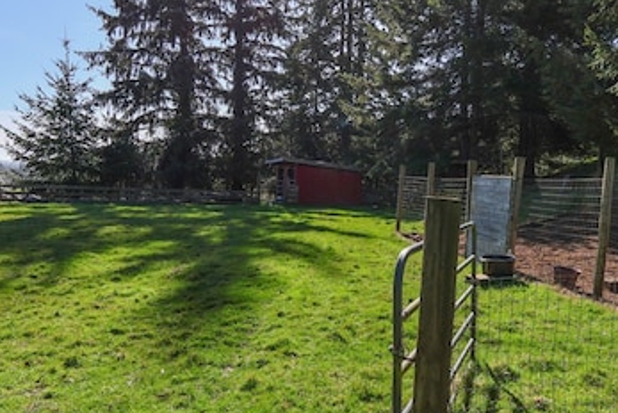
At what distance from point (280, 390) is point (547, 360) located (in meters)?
2.31

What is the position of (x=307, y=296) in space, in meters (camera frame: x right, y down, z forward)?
(0.00, 1.17, 6.79)

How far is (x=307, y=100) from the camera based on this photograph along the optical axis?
3018 cm

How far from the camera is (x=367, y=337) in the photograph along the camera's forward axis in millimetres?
5255

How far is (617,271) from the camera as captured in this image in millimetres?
7879

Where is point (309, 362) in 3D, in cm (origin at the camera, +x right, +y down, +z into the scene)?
(1, 141, 470)

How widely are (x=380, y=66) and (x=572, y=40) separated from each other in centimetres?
743

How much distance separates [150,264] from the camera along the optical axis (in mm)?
8919

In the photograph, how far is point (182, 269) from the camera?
8470mm

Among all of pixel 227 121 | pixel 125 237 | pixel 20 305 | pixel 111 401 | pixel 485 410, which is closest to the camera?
pixel 485 410

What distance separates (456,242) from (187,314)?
4593 millimetres

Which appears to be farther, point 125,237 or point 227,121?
point 227,121

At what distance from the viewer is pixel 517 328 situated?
17.1 feet

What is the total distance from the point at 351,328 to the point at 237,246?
5176 millimetres

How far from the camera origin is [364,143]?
24366mm

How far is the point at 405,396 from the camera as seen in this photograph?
150 inches

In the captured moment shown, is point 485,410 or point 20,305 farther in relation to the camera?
point 20,305

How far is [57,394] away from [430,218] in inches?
143

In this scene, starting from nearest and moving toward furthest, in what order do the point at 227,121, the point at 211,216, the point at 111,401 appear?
the point at 111,401 < the point at 211,216 < the point at 227,121

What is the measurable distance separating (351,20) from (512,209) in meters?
25.1

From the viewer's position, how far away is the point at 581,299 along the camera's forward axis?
242 inches

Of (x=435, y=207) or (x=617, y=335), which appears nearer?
(x=435, y=207)

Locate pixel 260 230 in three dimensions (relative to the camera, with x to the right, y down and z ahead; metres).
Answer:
(-1.07, 0.60, 12.73)
